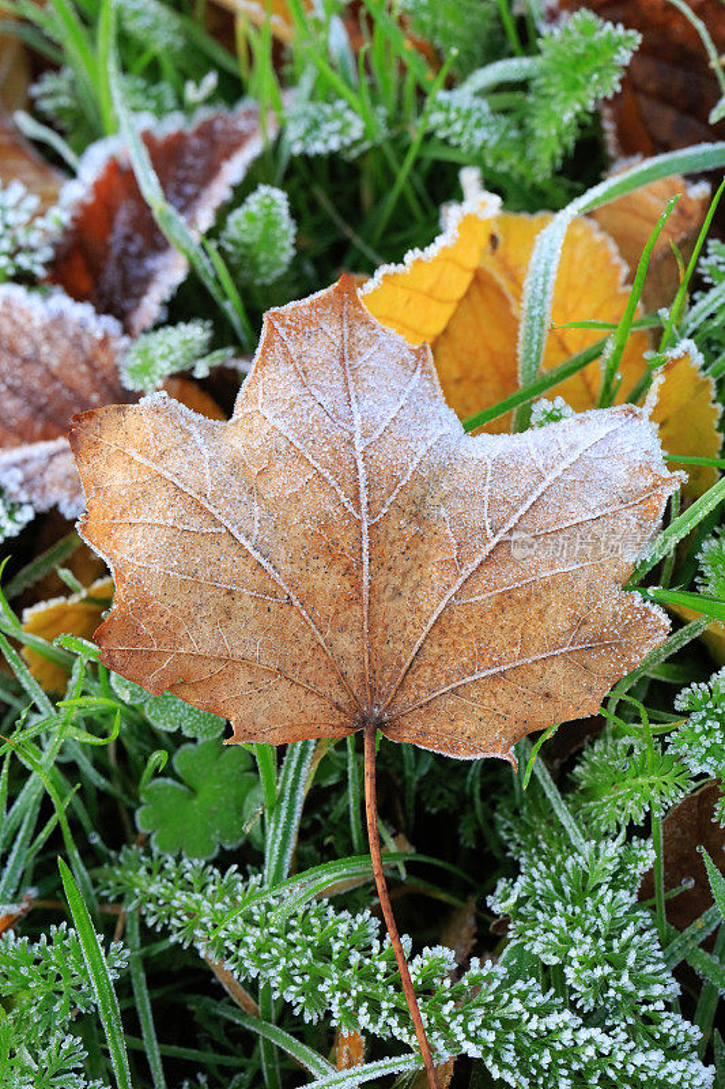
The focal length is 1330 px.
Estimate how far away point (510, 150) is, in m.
0.275
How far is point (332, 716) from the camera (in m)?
0.207
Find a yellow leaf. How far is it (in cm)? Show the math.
Pixel: (495, 306)
Opposite edges: (365, 301), (645, 334)
Apparent size = √((645 - 365)² + (334 - 301)²) = 282 px
Real size ≈ 5.2 cm
Distance from the camera = focal length · real size / apparent size = 1330 · 5.2 / 282 = 24.5 cm
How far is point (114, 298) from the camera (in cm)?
28.1
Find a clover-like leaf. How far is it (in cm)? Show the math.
Pixel: (199, 801)
Opposite edges: (158, 848), (244, 749)
Apparent size = √((244 - 158)² + (848 - 749)²) = 131 px
Real size ≈ 2.3 cm
Distance from the camera = focal length · real size / apparent size = 1330 · 2.3 / 131 = 23.4 cm
